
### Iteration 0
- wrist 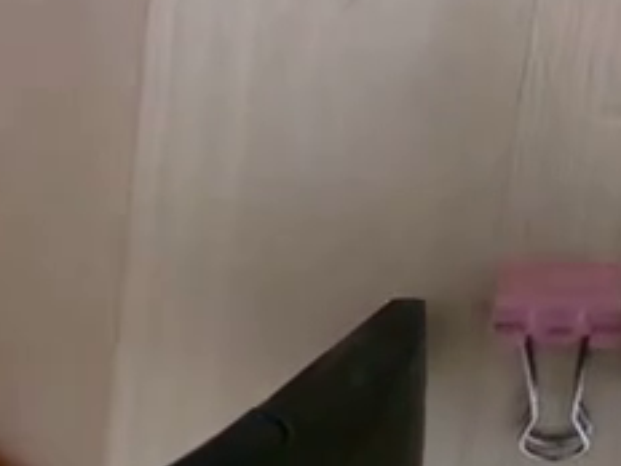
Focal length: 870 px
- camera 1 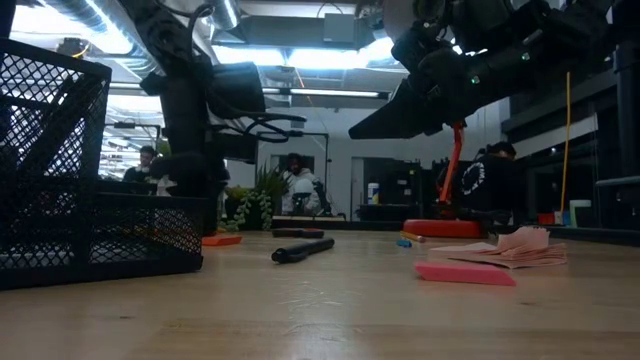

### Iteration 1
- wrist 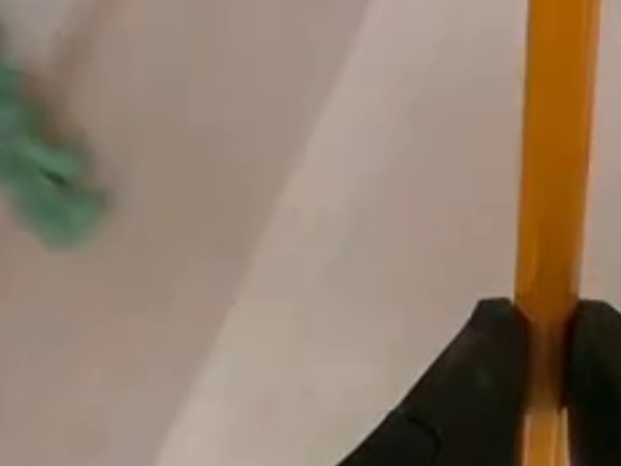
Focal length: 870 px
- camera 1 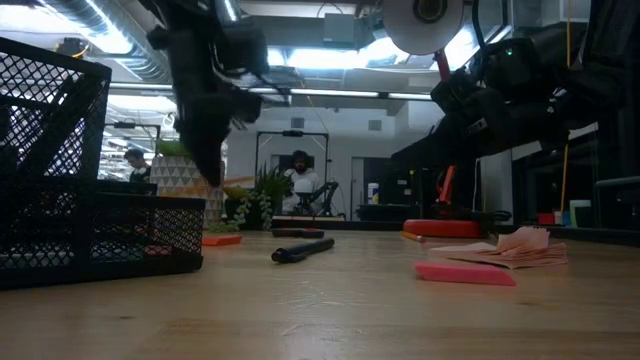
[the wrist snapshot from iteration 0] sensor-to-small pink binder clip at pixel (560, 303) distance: 4 inches
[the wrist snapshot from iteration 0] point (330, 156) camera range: 4 inches
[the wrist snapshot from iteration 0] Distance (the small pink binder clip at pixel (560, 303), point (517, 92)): 1 inch
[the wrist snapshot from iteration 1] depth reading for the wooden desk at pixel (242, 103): 7 inches
